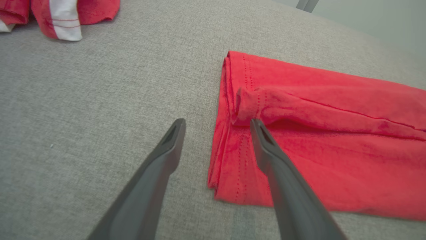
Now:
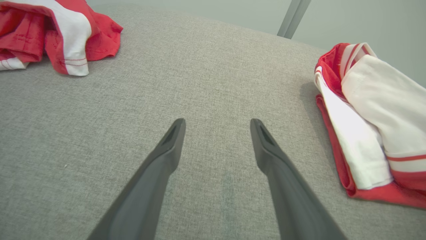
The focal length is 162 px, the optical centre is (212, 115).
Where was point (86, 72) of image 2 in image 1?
[79, 37]
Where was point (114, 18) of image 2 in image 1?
out of view
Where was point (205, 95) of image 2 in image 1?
[219, 68]
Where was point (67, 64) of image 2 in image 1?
[55, 25]
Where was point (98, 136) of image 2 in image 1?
[90, 111]
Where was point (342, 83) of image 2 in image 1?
moved
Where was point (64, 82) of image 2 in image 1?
[53, 47]
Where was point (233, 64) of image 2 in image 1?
[251, 35]
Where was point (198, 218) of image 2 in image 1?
[210, 214]
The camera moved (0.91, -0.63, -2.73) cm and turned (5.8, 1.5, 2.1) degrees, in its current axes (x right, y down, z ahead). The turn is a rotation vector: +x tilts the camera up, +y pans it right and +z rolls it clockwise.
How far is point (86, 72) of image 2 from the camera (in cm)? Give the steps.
Match in image 1: (79, 37)
Lens distortion: too large to triangulate
Depth by eye ≈ 17.7 cm
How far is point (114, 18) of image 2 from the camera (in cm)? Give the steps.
Match in image 1: out of view, so can't triangulate
Depth by eye ≈ 29.2 cm
